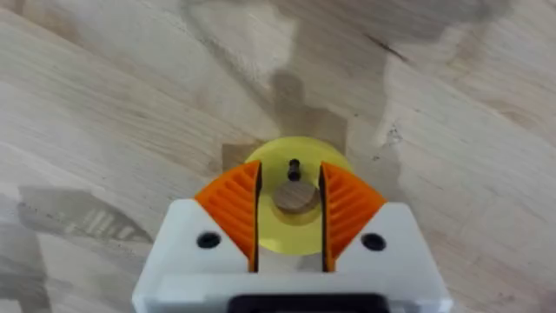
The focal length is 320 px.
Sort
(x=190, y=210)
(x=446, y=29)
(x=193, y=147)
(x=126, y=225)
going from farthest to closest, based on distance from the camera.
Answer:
(x=126, y=225), (x=193, y=147), (x=446, y=29), (x=190, y=210)

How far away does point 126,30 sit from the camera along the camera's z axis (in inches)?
7.69

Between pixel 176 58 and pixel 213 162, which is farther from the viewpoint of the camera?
pixel 213 162

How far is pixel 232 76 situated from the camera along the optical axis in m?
0.20

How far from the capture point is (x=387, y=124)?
0.698ft

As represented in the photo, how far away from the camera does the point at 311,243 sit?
23.0 cm

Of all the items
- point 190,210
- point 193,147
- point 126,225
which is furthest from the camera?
point 126,225

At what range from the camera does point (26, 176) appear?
0.24 m

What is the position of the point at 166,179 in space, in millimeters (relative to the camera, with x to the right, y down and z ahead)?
(-85, 21, 234)

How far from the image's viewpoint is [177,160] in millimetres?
228

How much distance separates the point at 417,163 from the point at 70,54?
24.0 cm

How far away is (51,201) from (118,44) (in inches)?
5.40

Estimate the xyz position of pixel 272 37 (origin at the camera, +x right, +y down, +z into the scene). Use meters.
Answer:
(-0.006, -0.069, 0.194)

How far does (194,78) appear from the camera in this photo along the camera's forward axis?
0.20 metres

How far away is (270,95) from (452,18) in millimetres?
117

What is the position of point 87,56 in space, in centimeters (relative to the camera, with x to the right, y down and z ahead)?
(-12.4, -6.0, 20.2)

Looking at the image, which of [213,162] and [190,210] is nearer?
[190,210]

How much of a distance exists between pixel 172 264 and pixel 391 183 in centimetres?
17.0

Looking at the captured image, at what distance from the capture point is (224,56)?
0.20m

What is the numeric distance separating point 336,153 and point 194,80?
10.5 cm

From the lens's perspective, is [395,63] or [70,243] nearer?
[395,63]

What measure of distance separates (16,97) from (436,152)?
0.29 m

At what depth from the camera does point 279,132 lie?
0.22 m
